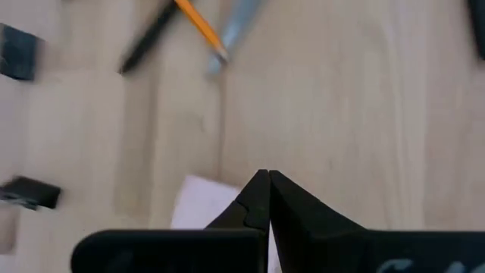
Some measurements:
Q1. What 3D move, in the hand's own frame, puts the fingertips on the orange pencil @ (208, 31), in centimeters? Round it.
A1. Left by 3 centimeters, up by 6 centimeters and forward by 8 centimeters.

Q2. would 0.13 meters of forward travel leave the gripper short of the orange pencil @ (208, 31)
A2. No.

